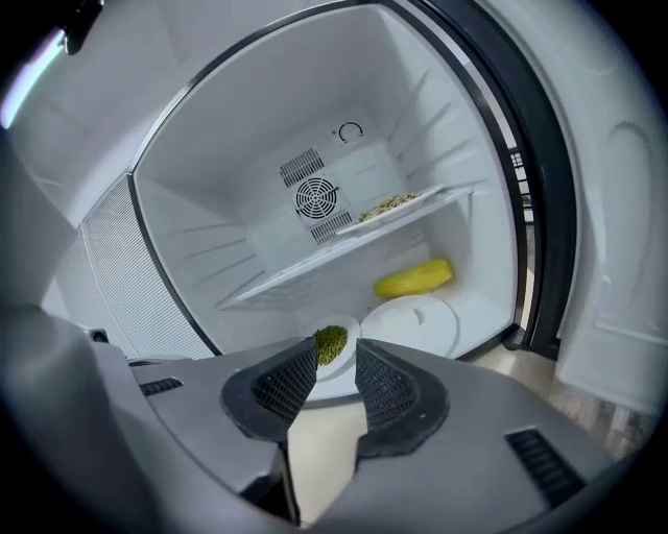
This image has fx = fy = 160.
Q: is the point at x=468, y=337 closer than 30 cm to the camera
A: Yes.
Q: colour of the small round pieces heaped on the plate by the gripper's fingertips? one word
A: Green
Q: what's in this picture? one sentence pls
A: A wrist-camera view of a gripper in front of an open fridge holding a few white plates, some food and a yellow elongated item.
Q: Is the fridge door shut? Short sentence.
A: No, the fridge door is open.
Q: From the camera's point of view, which is nearer: the point at x=436, y=183 or the point at x=419, y=320?
A: The point at x=436, y=183.
